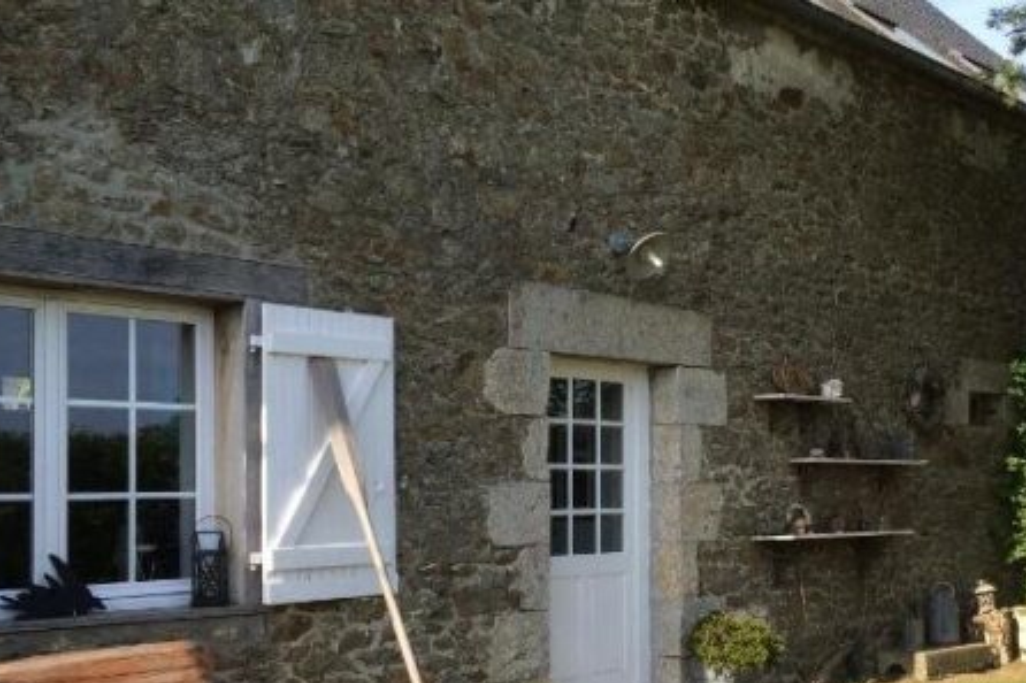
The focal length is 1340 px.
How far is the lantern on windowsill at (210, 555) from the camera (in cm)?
569.3
